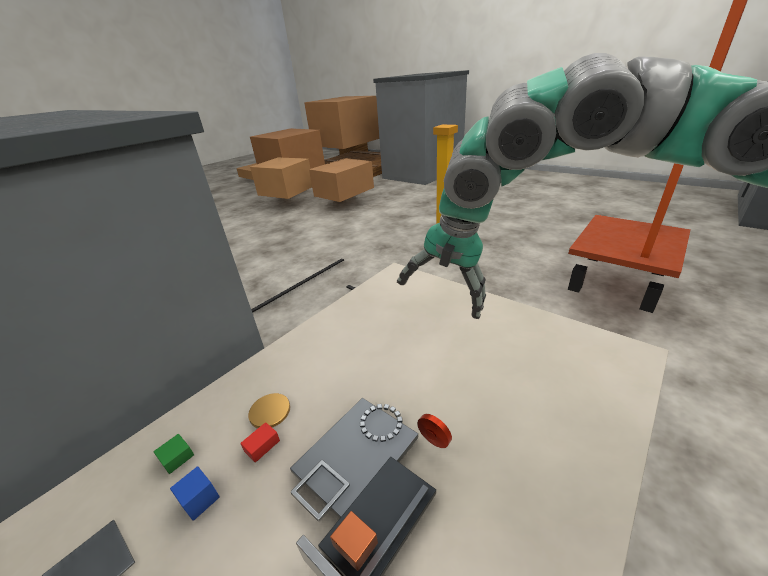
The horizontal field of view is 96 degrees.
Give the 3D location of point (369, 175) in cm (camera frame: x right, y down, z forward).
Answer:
(-17.5, -135.9, 418.5)

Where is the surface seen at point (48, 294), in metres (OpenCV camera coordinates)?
(-0.609, 0.012, 0.629)

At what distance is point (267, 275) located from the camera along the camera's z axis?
9.620 feet

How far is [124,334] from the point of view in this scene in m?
0.745

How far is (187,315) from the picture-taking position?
0.840 m

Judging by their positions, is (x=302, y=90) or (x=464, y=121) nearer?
(x=464, y=121)

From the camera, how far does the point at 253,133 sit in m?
7.680

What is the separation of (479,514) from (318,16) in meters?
7.864

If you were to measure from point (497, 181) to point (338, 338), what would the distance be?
2.172 ft

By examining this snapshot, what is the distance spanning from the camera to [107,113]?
88.9cm

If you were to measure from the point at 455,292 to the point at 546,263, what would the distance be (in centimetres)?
197.4

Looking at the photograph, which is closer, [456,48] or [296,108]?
[456,48]

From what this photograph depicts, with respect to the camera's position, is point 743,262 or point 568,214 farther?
point 568,214

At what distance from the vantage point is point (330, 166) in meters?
4.065

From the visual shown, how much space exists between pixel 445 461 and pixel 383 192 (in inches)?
170.08

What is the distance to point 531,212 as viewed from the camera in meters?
3.688

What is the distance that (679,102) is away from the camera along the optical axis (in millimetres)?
328

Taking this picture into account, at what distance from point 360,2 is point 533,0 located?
9.348 ft

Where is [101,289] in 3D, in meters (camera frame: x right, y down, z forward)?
(-0.562, 0.003, 0.689)

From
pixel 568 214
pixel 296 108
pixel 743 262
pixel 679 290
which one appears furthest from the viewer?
pixel 296 108

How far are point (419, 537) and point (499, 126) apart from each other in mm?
599

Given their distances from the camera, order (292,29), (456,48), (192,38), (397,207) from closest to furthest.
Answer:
(397,207) < (456,48) < (192,38) < (292,29)

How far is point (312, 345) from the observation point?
0.951 m
